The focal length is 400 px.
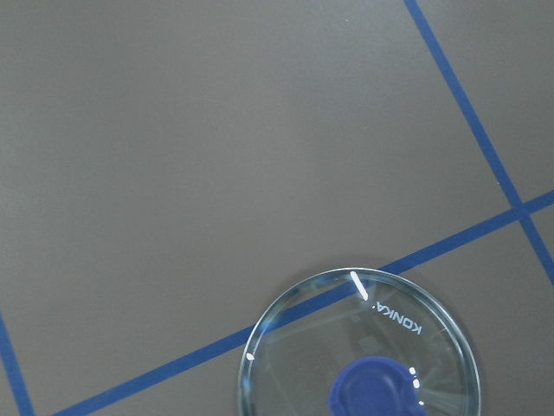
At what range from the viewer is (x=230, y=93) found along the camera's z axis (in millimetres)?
331

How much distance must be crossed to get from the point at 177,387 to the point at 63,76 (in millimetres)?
263

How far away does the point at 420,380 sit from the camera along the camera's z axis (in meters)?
0.300

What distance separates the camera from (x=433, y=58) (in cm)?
34.1

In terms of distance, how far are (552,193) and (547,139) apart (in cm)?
4.5

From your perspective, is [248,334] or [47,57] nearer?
[248,334]

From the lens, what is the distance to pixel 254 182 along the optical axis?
320 millimetres

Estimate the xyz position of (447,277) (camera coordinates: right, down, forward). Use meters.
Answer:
(0.132, 0.053, 0.313)

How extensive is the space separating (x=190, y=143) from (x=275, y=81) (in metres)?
0.087

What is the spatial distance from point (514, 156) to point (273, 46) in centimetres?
21.9

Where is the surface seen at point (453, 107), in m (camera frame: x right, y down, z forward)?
(0.147, -0.085, 0.334)

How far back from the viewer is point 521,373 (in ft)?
0.994

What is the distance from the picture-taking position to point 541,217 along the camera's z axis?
0.322 metres

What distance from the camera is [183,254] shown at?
31.0 cm

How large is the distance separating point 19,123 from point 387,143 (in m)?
0.298

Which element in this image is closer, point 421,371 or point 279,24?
point 421,371

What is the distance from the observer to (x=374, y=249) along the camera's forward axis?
0.315 m

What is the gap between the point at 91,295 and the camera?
30.4 centimetres

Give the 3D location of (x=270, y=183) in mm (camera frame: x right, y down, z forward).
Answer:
(-5, -21, 321)

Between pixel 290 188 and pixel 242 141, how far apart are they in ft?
0.178
